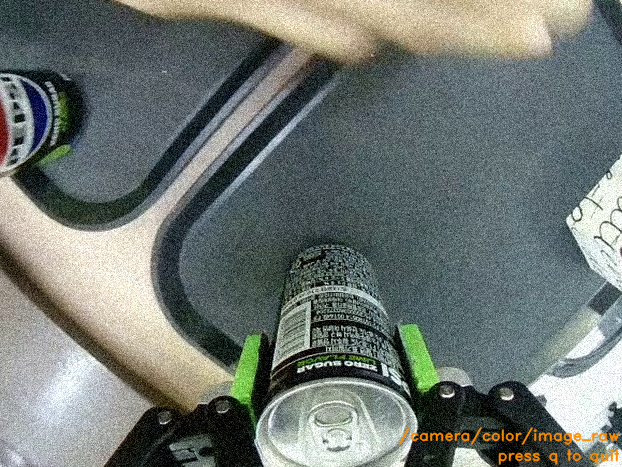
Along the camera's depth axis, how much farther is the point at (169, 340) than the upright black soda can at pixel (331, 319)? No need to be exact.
Roughly 114 millimeters farther from the camera.

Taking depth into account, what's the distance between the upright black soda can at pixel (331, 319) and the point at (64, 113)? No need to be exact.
166 millimeters

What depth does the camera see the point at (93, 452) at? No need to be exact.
Looks like 277 millimeters.

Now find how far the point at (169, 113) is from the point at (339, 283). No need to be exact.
That's roughly 126 millimeters.

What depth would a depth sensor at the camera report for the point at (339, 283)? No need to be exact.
The point at (339, 283) sits about 152 millimeters away.

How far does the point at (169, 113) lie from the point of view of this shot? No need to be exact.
190 millimeters.

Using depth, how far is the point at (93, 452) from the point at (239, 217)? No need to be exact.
Best guess: 273 millimeters.

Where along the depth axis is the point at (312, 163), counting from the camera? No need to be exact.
Around 202 millimeters.

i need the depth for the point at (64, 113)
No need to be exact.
About 165 millimeters from the camera.

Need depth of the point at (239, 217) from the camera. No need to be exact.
210 millimeters.

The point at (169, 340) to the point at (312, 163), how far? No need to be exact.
About 147 millimeters, straight-line.

